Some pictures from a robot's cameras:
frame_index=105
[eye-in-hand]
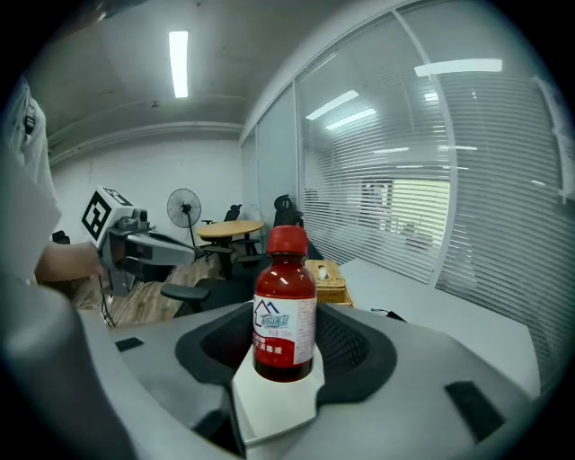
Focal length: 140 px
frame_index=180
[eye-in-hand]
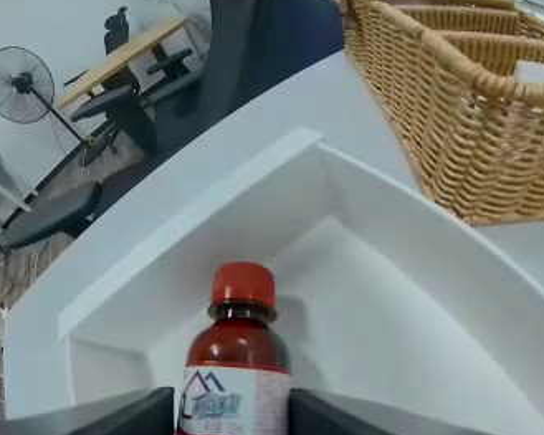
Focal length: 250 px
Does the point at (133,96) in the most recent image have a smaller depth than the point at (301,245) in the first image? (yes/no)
no
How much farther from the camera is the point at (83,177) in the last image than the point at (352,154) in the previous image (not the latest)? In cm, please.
120.6 centimeters
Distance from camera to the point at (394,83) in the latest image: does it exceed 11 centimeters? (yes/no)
yes
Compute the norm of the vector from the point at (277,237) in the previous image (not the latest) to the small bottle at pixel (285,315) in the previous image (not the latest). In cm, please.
5.8 centimeters
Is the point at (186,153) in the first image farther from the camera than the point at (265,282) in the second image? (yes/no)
yes
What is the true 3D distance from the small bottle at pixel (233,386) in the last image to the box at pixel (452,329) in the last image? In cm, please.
10.1 centimeters
